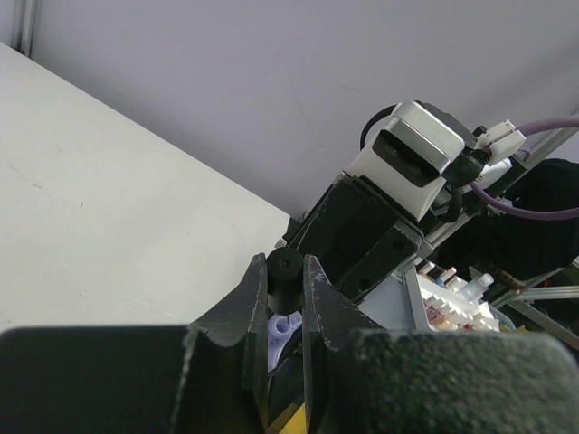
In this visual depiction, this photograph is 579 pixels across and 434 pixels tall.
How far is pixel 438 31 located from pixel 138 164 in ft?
2.01

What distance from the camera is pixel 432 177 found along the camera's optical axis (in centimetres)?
20.8

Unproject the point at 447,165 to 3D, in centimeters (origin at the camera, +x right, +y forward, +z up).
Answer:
(8.4, 19.1, 3.1)

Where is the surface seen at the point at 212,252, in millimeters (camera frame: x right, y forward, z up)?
(-142, 635, -54)

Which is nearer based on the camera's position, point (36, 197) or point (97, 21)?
point (36, 197)

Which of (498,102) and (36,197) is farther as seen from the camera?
(498,102)

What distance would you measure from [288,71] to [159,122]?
0.32 metres

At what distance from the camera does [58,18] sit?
0.71 meters

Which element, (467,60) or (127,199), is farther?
(467,60)

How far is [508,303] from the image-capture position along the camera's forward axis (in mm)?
2651

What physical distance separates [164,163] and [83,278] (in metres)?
0.32

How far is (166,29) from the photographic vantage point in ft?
2.29

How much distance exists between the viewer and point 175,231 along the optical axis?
622 mm

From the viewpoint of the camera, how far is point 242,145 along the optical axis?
32.29 inches

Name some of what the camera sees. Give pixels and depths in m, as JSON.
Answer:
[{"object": "black round cap", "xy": [285, 274], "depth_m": 0.129}]

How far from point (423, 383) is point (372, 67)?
74.6 cm

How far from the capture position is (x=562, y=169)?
60.74 inches

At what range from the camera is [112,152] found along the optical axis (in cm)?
66.7
